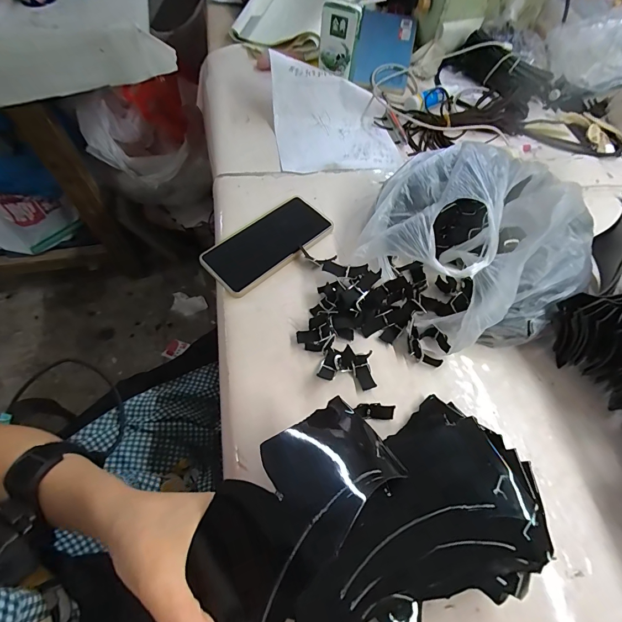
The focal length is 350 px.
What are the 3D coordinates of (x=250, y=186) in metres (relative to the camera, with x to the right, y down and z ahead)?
(-0.085, -0.174, 0.486)

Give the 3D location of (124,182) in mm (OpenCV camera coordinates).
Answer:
(-538, -371, 995)

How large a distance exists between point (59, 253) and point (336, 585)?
1219 mm

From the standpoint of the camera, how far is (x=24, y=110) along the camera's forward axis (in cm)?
73.9

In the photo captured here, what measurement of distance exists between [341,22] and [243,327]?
46.4cm

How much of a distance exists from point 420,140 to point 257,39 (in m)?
0.415

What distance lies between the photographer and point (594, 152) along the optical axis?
1.873 ft

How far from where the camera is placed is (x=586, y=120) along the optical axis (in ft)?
1.985

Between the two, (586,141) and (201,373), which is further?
(586,141)

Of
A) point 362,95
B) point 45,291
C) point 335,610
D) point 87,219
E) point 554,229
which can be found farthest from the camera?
point 45,291

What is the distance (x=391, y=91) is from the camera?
23.99 inches

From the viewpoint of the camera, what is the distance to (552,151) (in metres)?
0.568

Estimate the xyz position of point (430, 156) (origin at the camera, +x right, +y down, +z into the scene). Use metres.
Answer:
(0.144, -0.187, 0.417)

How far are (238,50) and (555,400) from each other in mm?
781

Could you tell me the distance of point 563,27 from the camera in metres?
0.649

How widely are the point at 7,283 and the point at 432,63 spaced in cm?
137.3

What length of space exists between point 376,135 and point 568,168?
12.04 inches

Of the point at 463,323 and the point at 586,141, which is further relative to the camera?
the point at 586,141

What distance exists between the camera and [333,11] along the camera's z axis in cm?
49.6

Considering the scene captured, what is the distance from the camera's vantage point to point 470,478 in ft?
0.847

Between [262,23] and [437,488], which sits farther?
[262,23]

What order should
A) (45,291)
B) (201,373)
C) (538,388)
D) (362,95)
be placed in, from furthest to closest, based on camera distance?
(45,291) > (362,95) > (201,373) > (538,388)

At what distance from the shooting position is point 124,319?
113.8 centimetres
